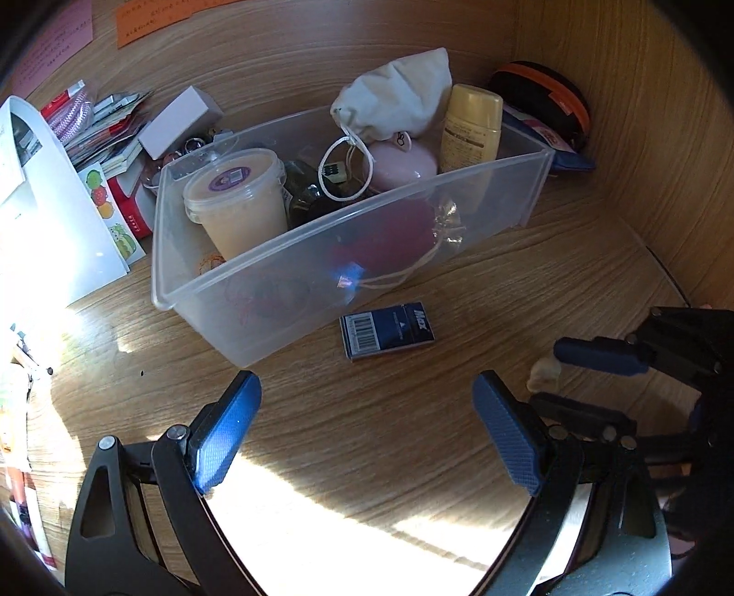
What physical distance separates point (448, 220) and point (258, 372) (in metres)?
0.126

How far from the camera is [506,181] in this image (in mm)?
140

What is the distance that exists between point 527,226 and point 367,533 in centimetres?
23.3

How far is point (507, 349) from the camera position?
5.45 inches

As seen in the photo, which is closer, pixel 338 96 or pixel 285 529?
pixel 285 529

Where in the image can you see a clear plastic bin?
(275, 275)

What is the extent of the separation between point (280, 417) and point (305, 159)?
0.197 meters

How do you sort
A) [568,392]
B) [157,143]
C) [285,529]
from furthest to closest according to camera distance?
[157,143] → [568,392] → [285,529]

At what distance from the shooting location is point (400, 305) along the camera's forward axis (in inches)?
5.98

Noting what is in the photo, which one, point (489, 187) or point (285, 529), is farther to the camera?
point (489, 187)

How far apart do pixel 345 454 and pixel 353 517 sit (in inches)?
1.18

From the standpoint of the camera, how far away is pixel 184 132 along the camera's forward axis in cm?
16.7

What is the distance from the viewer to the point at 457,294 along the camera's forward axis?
16.0 centimetres

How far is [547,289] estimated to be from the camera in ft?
0.533

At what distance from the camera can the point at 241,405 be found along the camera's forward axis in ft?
0.299

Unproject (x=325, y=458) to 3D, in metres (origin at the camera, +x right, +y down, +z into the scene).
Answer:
(-0.019, 0.070, 0.109)

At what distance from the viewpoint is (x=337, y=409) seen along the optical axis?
123mm

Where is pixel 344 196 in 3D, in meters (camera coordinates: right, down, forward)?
(-0.015, -0.067, 0.174)
